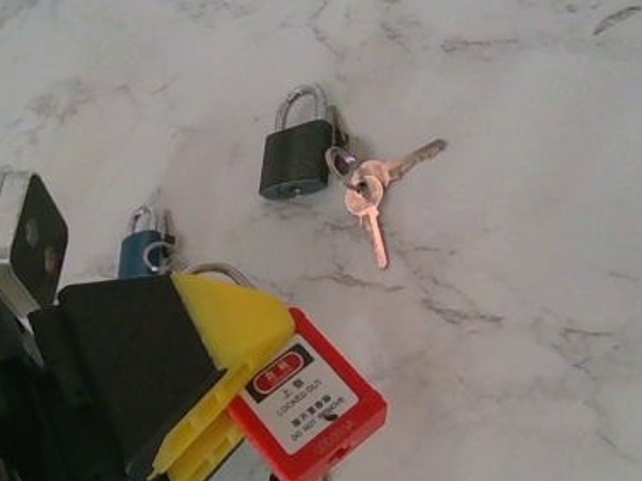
If you cut the photo vertically between the blue padlock near (142,243) and the dark padlock near (296,157), would the dark padlock near (296,157) be on the right-hand piece?
Answer:
yes
To make the blue padlock near (142,243)'s bounding box enclose the red padlock near (304,396) as well, do you extend it on the left or right side?
Answer:
right
Of the statements the red padlock near (304,396) is nearer or the blue padlock near (142,243) is nearer, regarding closeness to the lens, which one is an error?
Answer:
the blue padlock is nearer
